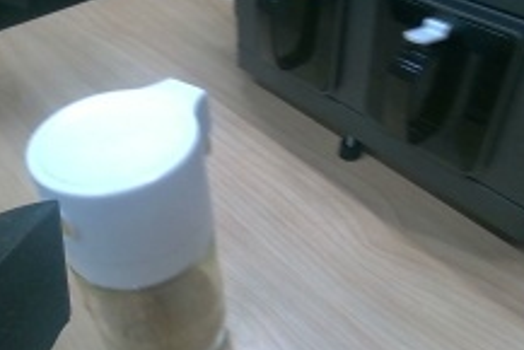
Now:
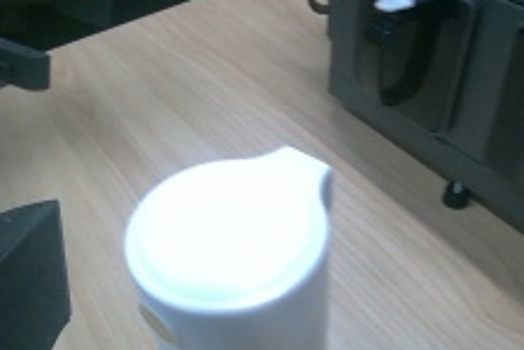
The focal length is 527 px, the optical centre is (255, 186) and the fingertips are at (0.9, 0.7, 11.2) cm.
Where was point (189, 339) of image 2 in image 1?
[84, 228]
